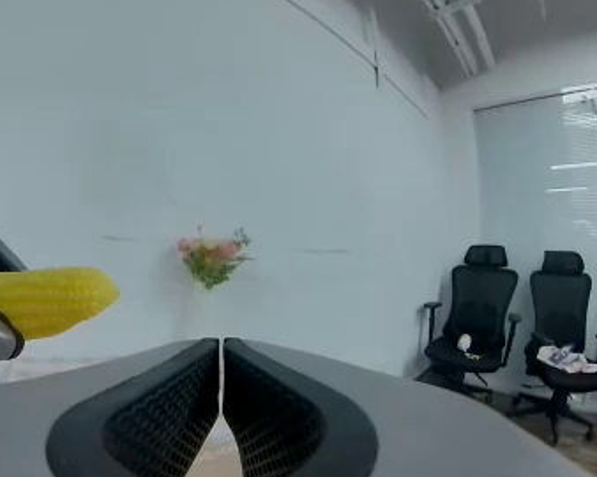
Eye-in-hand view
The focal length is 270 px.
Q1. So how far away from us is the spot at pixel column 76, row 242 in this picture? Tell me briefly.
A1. That's 19.2 in.

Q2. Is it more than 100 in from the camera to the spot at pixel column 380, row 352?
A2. no

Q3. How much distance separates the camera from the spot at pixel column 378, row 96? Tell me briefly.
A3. Somewhere near 55.8 in.

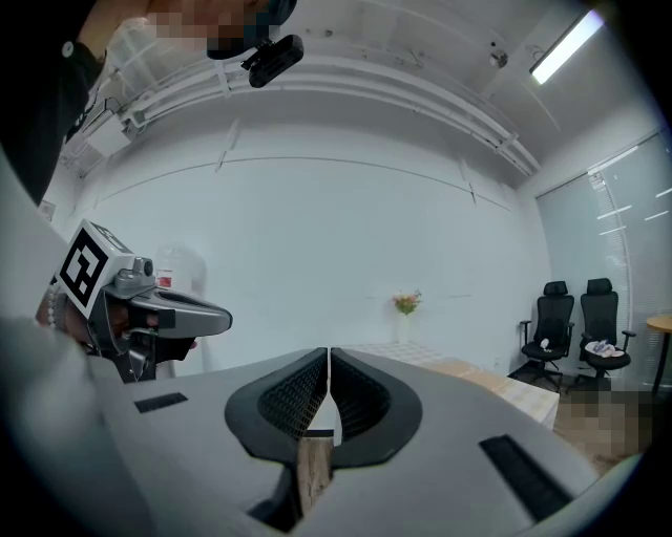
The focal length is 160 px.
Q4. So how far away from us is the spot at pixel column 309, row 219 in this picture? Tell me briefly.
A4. That's 41.8 in.

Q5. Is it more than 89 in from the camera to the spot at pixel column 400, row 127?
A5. no

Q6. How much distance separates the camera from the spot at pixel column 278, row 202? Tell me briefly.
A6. Somewhere near 41.7 in.

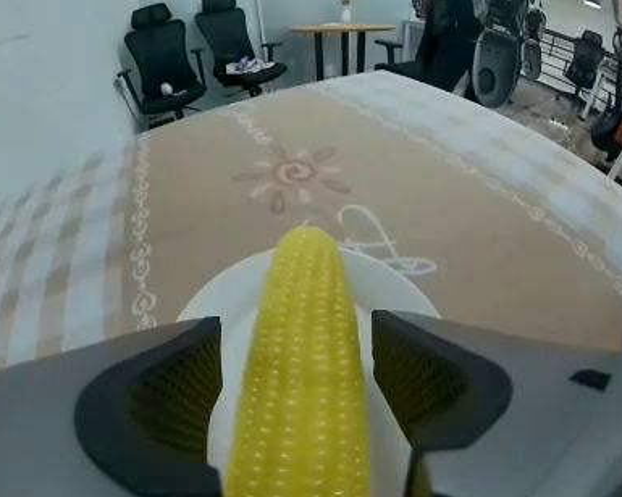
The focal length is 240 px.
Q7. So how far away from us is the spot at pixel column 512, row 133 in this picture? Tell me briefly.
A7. That's 10.5 in.

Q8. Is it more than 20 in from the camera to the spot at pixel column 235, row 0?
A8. yes

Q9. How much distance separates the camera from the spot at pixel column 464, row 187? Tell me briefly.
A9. Somewhere near 8.1 in.

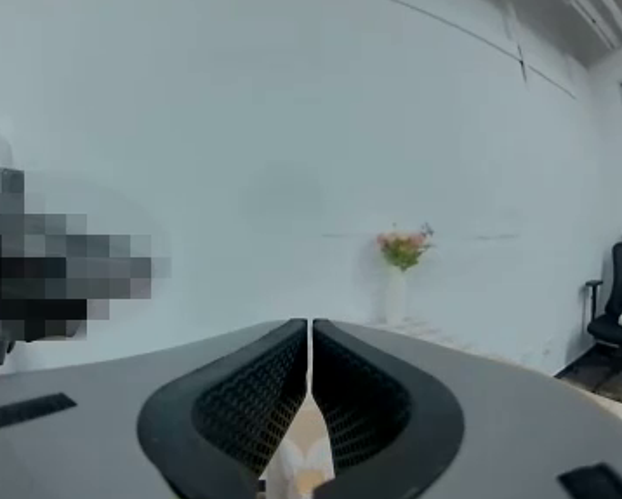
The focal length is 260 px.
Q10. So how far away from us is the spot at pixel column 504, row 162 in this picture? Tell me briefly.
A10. That's 41.7 in.

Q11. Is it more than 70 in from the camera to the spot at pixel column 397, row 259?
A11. no

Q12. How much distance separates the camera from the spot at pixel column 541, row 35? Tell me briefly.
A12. Somewhere near 43.5 in.

